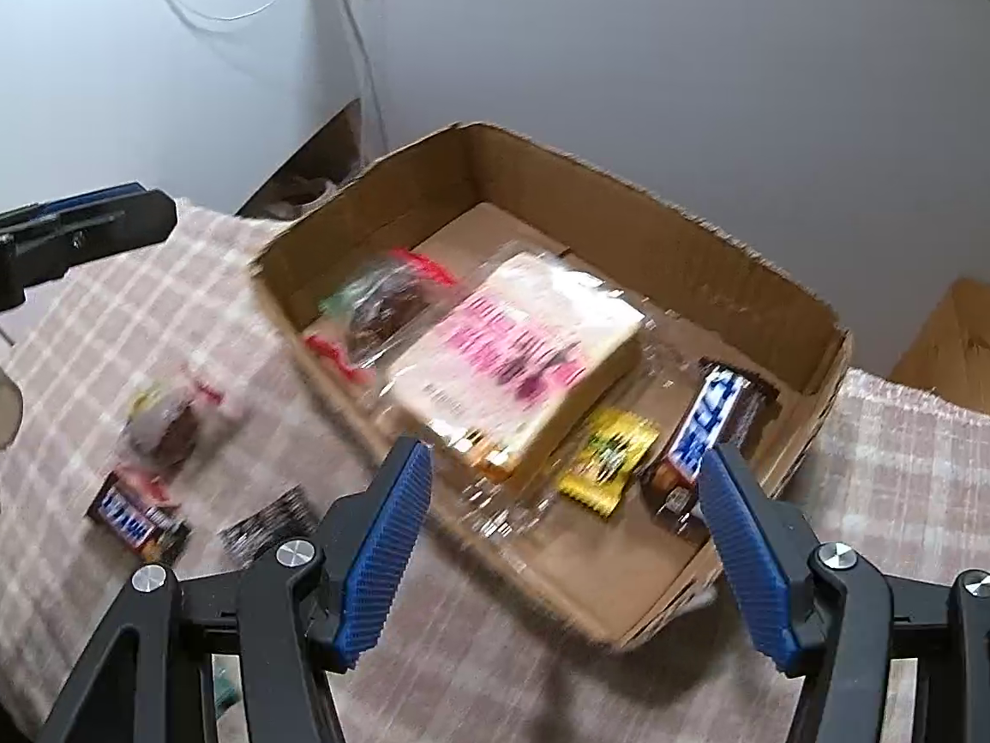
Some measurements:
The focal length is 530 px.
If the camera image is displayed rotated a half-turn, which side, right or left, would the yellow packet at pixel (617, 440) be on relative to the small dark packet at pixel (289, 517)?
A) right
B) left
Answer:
B)
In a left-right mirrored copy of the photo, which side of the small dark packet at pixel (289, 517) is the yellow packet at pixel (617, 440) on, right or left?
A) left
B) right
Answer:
A)
